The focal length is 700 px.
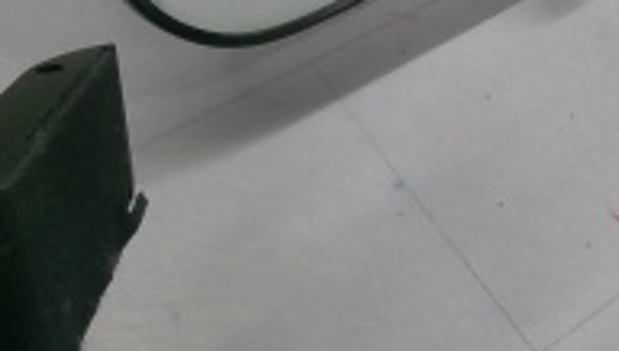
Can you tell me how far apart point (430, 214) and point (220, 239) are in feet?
0.161

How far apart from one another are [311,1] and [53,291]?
0.098 meters

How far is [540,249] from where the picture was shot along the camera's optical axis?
6.31 inches

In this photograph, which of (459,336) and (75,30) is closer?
(459,336)

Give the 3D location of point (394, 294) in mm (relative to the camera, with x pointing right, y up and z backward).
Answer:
(19, -26, -156)

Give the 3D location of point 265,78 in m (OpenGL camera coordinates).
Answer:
(-0.011, 0.025, -0.183)

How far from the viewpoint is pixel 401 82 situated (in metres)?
0.182

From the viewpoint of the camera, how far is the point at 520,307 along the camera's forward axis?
0.506ft

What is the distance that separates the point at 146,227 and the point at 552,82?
4.32 inches

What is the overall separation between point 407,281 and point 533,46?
0.077m

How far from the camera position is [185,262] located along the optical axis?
0.159m

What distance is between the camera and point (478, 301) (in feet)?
0.508

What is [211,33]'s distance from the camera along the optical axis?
0.493 ft

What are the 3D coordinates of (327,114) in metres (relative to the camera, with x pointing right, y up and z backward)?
(0.005, 0.016, -0.177)

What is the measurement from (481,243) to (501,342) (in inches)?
0.92

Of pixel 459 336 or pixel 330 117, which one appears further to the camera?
pixel 330 117

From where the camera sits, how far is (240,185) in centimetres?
16.8

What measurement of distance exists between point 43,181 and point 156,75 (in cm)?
10.8

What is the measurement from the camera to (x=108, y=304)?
155 mm

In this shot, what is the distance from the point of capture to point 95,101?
0.094m

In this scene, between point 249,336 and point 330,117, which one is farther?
point 330,117
